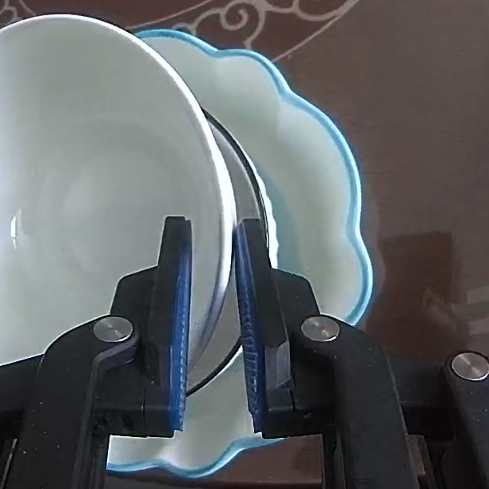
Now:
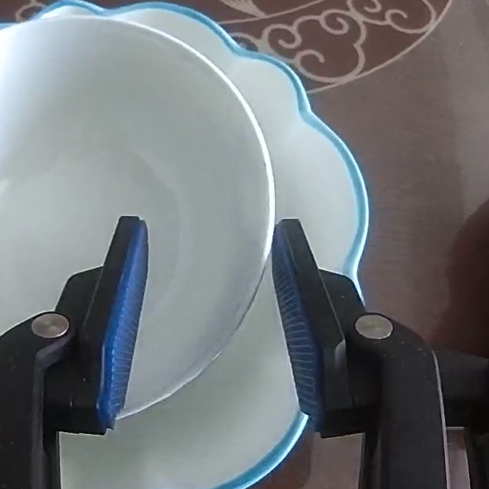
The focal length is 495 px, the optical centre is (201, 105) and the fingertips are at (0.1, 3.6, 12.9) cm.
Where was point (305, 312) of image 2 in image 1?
[252, 319]
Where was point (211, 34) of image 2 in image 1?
[183, 44]
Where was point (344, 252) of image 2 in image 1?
[344, 216]
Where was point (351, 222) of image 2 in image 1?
[344, 189]
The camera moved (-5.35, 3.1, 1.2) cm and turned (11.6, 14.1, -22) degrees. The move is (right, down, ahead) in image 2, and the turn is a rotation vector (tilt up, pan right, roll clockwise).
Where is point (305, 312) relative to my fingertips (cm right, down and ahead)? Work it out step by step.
Match in image 1: (252, 319)
Lens distortion: large, but it mostly cancels out here
Corrected for the turn = (252, 319) rotated by (-11.6, -14.1, 22) degrees = (12, 437)
Shift in x = 12 − 305 = -293 px
Pixels from centre = 12 − 201 = -189 px
Depth = (focal length × move right − pixels from centre × move ahead) ÷ shift = (495 × (-5.35) − (-189) × 1.2) ÷ (-293) = (-2648.25 − (-226.8)) ÷ (-293) = -2421.45 ÷ (-293) = 8.3 cm
Right of the camera ≈ 1.9 cm
Down from the camera ≈ 3.7 cm
Offset = (right, down, depth) − fingertips = (1.9, 3.7, 8.3) − (0.1, 3.6, 12.9) = (1.8, 0.1, -4.6) cm
Between the fingers? maybe
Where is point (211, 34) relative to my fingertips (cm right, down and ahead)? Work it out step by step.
Match in image 1: (183, 44)
Lens distortion: small
Corrected for the turn = (183, 44) rotated by (-11.6, -14.1, 22) degrees = (66, 116)
Shift in x = 66 − 211 = -145 px
Pixels from centre = 66 − 201 = -135 px
Depth = (focal length × move right − pixels from centre × move ahead) ÷ shift = (495 × (-5.35) − (-135) × 1.2) ÷ (-145) = (-2648.25 − (-162)) ÷ (-145) = -2486.25 ÷ (-145) = 17.1 cm
Right of the camera = (x − centre x) × depth ÷ focal length = (211 − 201) × 17.1 ÷ 495 = 0.3 cm
Down from the camera = (y − centre y) × depth ÷ focal length = (34 − 105) × 17.1 ÷ 495 = -2.5 cm
Offset = (right, down, depth) − fingertips = (0.3, -2.5, 17.1) − (0.1, 3.6, 12.9) = (0.2, -6.1, 4.2) cm
Between the fingers? no
